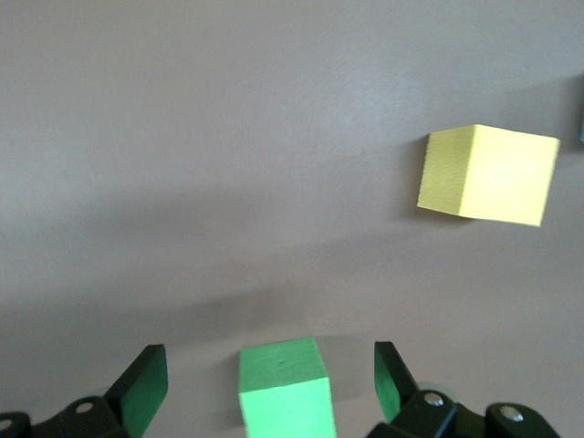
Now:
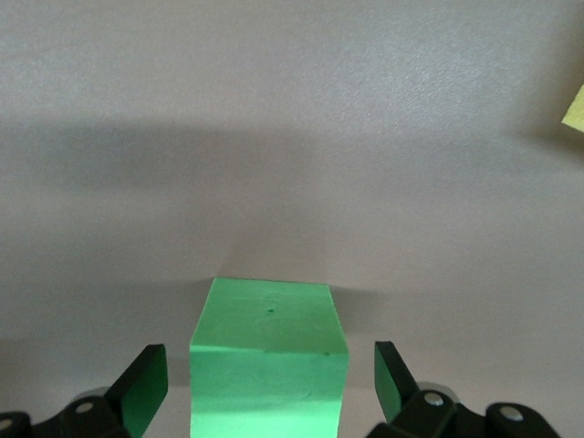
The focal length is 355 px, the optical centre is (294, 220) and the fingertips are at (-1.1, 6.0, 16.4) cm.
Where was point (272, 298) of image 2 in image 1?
[280, 354]
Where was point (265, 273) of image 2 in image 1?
[271, 339]
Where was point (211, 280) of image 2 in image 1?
[239, 352]
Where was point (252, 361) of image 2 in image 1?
[276, 395]
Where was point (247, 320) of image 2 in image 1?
[268, 371]
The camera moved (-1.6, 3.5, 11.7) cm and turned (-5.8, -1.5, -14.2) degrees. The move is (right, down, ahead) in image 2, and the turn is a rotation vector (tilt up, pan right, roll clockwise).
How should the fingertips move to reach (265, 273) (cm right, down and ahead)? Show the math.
Same point in image 1: (271, 339)
Lens distortion: small
Without the rotation = (271, 339) rotated by (5.8, 1.5, 14.2) degrees = (257, 293)
Parallax in y = 293 - 273 = 20 px
Pixels from centre = 293 - 220 = 73 px
Depth = (focal length · move down - pixels from centre · move ahead) / parallax = (355 · 3.5 - 73 · 11.7) / 20 = (1242.5 - 854.1) / 20 = 388.4 / 20 = 19.4 cm
Right of the camera = (x - centre x) · depth / focal length = (265 - 294) · 19.4 / 355 = -1.6 cm
Down from the camera = (y - centre y) · depth / focal length = (273 - 220) · 19.4 / 355 = 2.9 cm
Offset = (right, down, depth) - fingertips = (-1.6, 2.9, 19.4) - (-1.1, 6.0, 16.4) = (-0.5, -3.1, 3.0) cm
Between the fingers? no
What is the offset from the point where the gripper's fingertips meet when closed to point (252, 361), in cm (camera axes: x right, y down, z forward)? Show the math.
Same point in image 1: (276, 395)
Lens distortion: small
Without the rotation = (276, 395) rotated by (5.8, 1.5, 14.2) degrees = (250, 344)
Parallax in y = 344 - 361 = -17 px
Pixels from centre = 344 - 220 = 124 px
Depth = (focal length · move down - pixels from centre · move ahead) / parallax = (355 · 3.5 - 124 · 11.7) / (-17) = (1242.5 - 1450.8) / (-17) = -208.3 / (-17) = 12.3 cm
Right of the camera = (x - centre x) · depth / focal length = (252 - 294) · 12.3 / 355 = -1.5 cm
Down from the camera = (y - centre y) · depth / focal length = (361 - 220) · 12.3 / 355 = 4.9 cm
Offset = (right, down, depth) - fingertips = (-1.5, 4.9, 12.3) - (-1.1, 6.0, 16.4) = (-0.4, -1.1, -4.1) cm
Between the fingers? maybe
